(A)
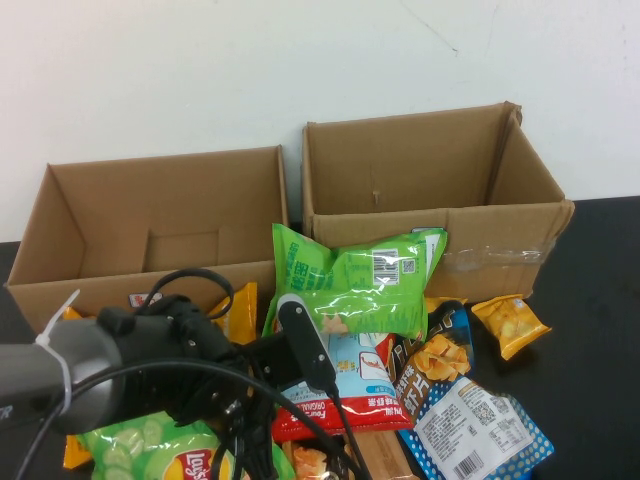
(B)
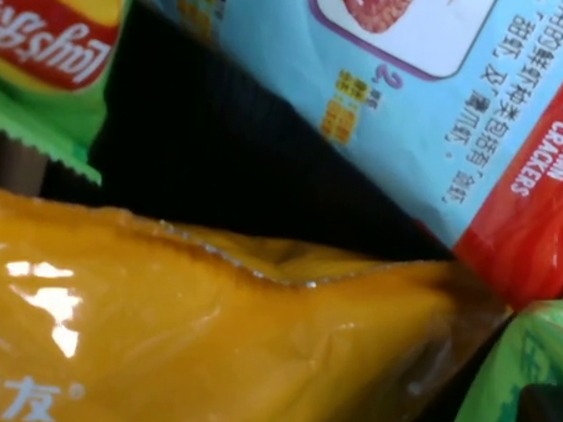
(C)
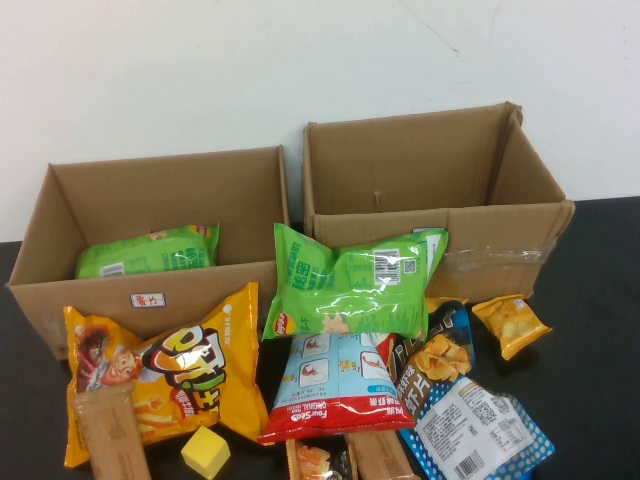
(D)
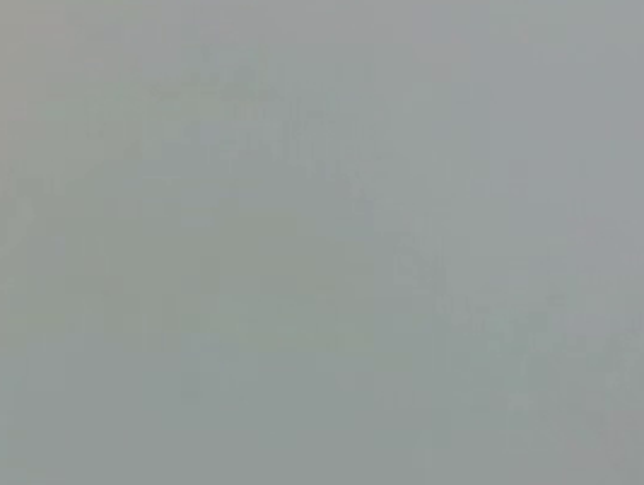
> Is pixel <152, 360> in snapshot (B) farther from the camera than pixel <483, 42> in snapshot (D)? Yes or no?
No.
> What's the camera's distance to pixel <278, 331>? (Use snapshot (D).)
~56 centimetres.
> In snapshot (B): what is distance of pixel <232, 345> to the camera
~14 centimetres.
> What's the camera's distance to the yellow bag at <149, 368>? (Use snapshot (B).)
~13 centimetres.
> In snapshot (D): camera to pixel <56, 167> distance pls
~53 centimetres.
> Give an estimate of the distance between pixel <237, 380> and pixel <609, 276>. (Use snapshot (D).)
~16 centimetres.
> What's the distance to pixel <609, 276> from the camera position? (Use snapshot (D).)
~60 centimetres.
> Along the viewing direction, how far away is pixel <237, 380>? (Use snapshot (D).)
~56 centimetres.
